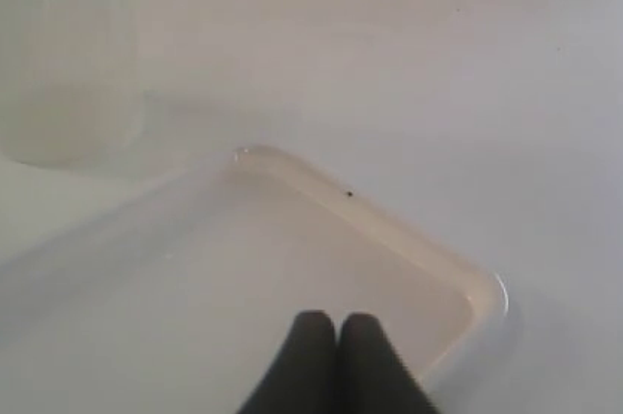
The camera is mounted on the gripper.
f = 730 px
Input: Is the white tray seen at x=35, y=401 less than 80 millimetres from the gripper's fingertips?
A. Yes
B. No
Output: B
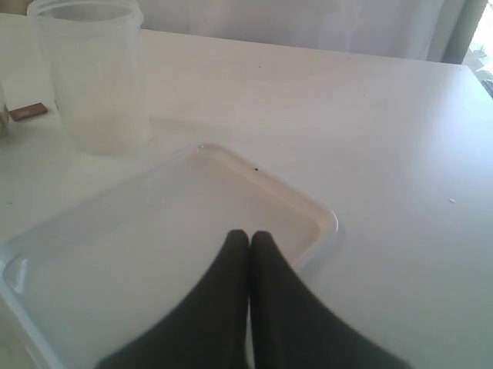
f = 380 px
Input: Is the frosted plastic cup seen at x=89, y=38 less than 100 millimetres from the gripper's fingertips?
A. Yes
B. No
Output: B
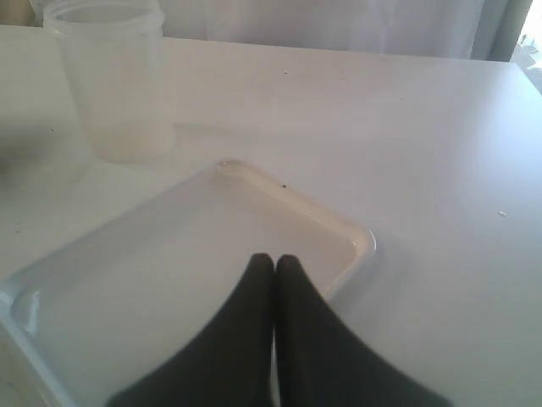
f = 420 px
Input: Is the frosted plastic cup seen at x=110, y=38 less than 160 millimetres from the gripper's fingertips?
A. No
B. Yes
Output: A
